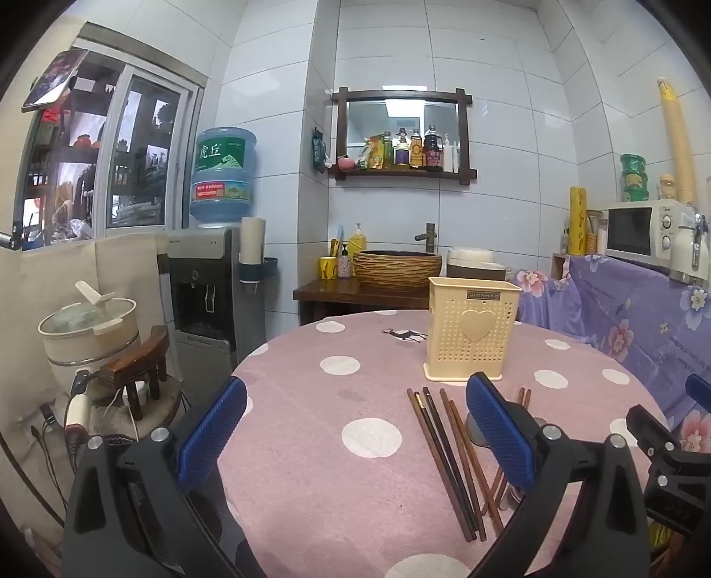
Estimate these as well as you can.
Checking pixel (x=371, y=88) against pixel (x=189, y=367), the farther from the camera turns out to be pixel (x=371, y=88).
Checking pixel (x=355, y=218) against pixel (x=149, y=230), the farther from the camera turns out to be pixel (x=355, y=218).
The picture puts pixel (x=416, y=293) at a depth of 40.5 inches.
